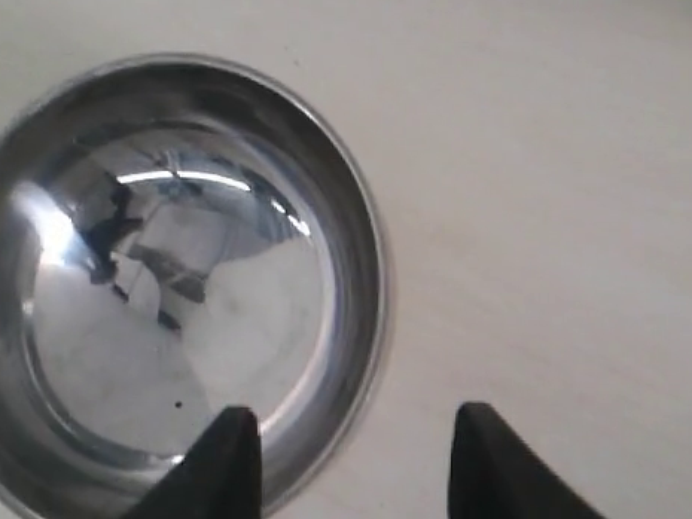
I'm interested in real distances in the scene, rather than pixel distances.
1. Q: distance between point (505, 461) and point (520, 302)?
About 0.154 metres, straight-line.
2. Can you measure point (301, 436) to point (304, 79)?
approx 0.131 metres
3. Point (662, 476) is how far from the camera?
It's about 0.226 metres away.
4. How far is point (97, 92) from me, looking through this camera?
Maybe 0.223 metres.
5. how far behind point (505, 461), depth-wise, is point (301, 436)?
That's about 0.157 metres.
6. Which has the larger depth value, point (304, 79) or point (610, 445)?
Point (304, 79) is further away.
